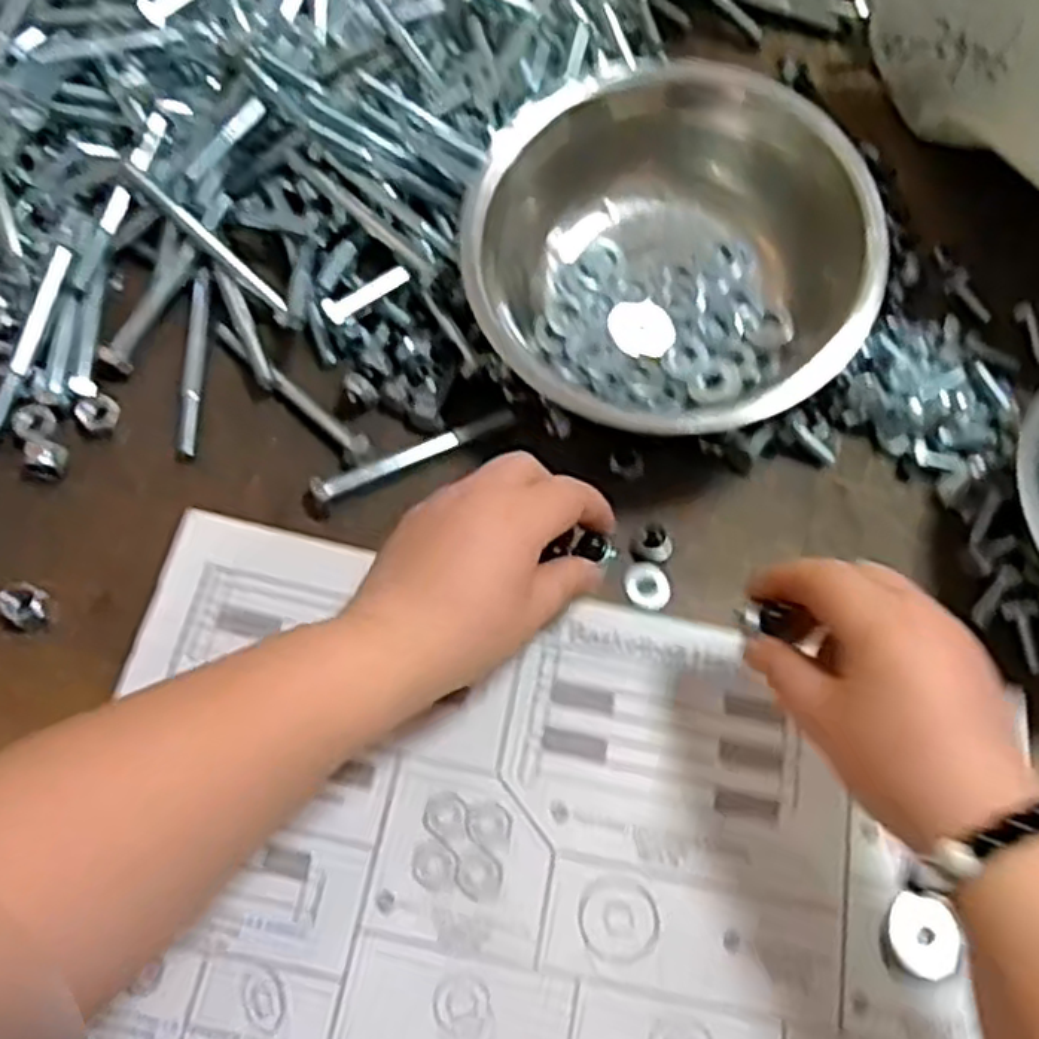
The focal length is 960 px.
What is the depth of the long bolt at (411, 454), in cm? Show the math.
Edges: (310, 495), (515, 419)
Physical size: about 10.6 cm
Size in pixels = sqrt((515 - 310)^2 + (495 - 419)^2) = 219 px
Depth = focal length * physical size / size in pixels = 960 * 10.6 / 219 = 46.5 cm
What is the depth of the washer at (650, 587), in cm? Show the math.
Edges: (646, 562), (646, 611)
Physical size: about 2.3 cm
Size in pixels = 611 - 562 = 49 px
Depth = focal length * physical size / size in pixels = 960 * 2.3 / 49 = 45.1 cm
